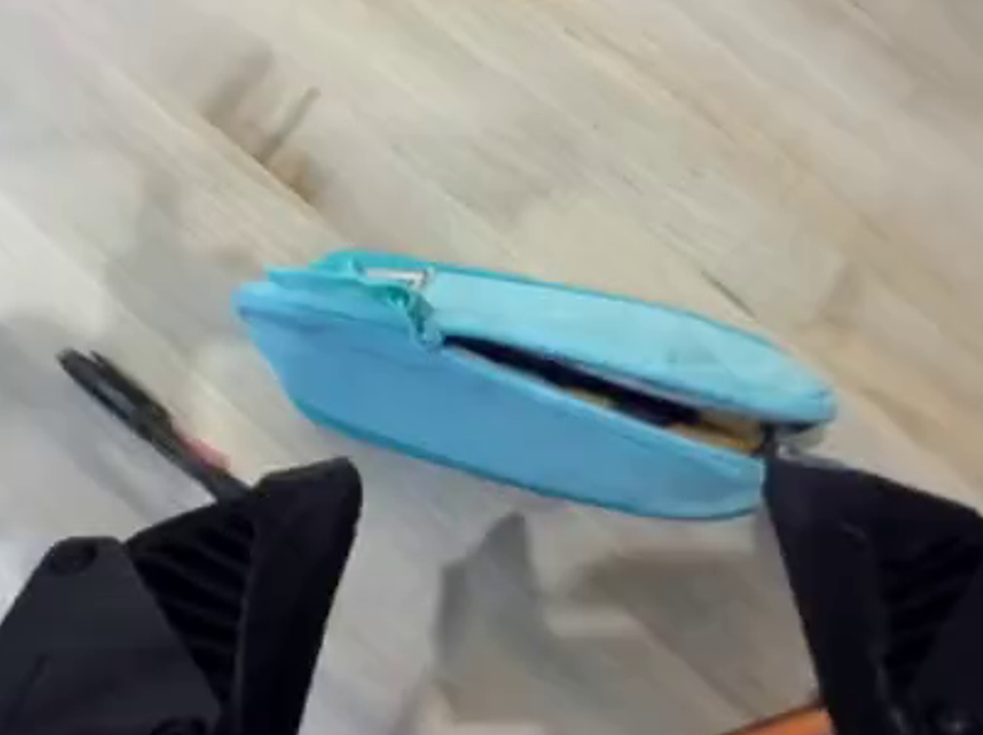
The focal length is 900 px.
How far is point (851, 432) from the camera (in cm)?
38.9
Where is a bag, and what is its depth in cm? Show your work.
Location: (579, 393)
Endpoints: (245, 321), (779, 438)
Span in the image = √((779 - 245)² + (438 - 321)²) = 547 px
Physical span ≈ 21.2 cm
Distance from the camera = focal length · physical span / span in the image = 900 · 21.2 / 547 = 34.9 cm
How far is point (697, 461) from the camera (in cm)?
33.2
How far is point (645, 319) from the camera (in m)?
0.339
